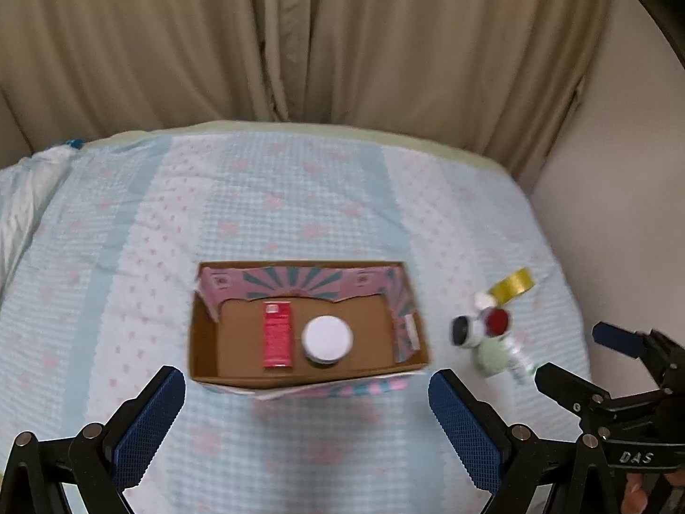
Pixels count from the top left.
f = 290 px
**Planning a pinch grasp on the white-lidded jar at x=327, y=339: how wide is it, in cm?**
7.5 centimeters.

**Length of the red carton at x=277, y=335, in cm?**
10.2 centimeters.

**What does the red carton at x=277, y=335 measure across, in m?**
0.042 meters.

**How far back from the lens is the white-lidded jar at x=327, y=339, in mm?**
413 millimeters.

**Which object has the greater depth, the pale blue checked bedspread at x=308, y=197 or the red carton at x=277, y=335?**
The pale blue checked bedspread.

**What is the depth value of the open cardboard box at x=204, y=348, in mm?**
385 millimeters.

